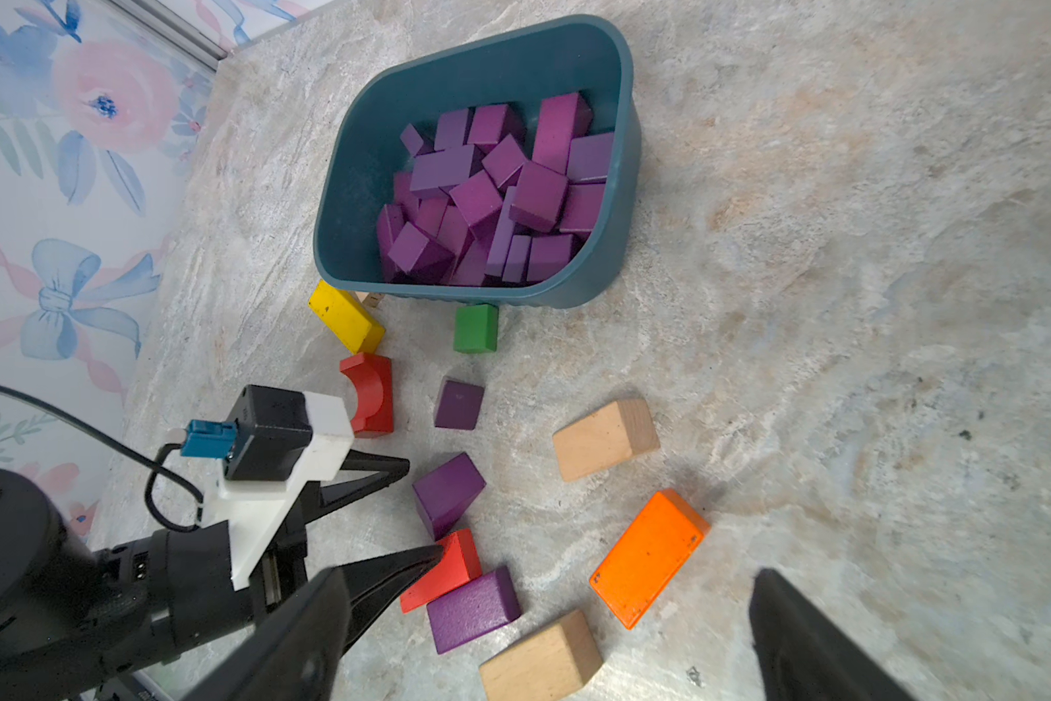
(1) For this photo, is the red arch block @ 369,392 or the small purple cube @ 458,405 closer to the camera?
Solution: It's the small purple cube.
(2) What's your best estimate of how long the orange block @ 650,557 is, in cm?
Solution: Maybe 6.6 centimeters.
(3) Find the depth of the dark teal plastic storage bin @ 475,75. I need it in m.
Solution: I'd say 0.311 meters.
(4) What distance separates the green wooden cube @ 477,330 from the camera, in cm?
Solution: The depth is 33.1 centimeters.
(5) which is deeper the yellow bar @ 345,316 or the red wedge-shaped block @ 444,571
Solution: I think the yellow bar.
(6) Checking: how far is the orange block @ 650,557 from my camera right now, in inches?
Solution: It's about 9.2 inches away.
